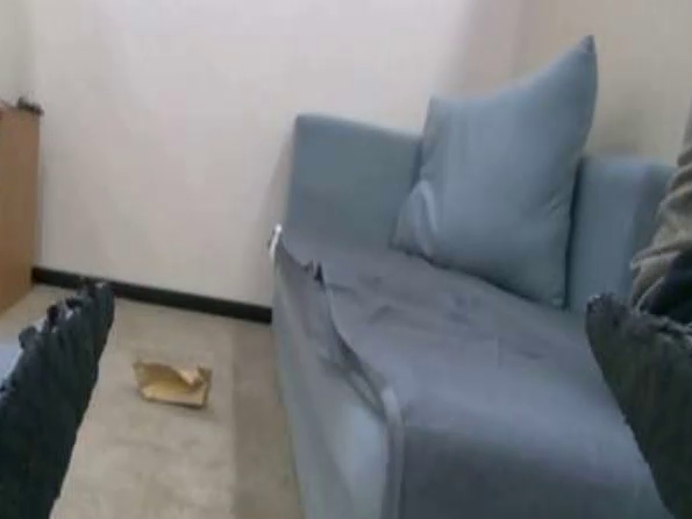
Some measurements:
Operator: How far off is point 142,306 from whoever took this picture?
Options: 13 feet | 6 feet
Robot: 6 feet
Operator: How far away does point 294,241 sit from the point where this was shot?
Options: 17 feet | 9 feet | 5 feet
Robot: 5 feet
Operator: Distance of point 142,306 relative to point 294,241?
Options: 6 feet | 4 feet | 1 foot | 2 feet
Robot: 2 feet
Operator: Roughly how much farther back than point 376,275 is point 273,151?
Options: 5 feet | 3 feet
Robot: 3 feet
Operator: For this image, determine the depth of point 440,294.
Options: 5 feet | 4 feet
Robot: 4 feet
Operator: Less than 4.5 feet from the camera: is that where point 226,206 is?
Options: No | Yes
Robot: No
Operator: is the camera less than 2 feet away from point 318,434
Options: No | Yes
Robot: No
